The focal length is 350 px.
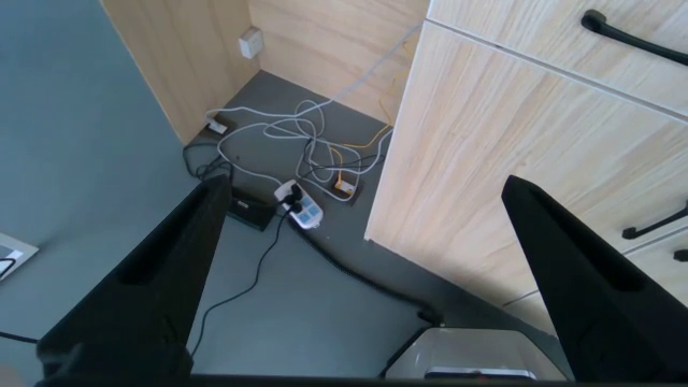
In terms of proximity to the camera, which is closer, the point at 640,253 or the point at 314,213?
the point at 640,253

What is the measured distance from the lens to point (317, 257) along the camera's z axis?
0.96 metres

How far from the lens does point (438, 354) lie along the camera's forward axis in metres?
0.66

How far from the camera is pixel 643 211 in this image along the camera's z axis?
18.59 inches

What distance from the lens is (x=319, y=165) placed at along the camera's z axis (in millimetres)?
1079

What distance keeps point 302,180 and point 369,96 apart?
0.34 meters

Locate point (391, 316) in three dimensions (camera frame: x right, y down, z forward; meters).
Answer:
(0.131, 0.301, 0.905)

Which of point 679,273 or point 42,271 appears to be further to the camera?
point 42,271

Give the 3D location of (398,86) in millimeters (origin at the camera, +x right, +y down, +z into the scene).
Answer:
(166, -330, 1019)

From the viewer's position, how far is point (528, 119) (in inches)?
17.58

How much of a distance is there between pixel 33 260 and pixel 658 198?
1.29 m

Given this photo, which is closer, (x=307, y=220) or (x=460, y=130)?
(x=460, y=130)

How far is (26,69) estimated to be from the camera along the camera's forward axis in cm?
118.7

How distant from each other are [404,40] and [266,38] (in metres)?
0.47

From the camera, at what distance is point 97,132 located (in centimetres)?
108.9

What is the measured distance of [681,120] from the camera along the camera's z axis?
1.194ft

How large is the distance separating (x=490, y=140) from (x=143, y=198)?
36.62 inches

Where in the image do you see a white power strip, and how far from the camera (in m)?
(304, 215), 0.998 m
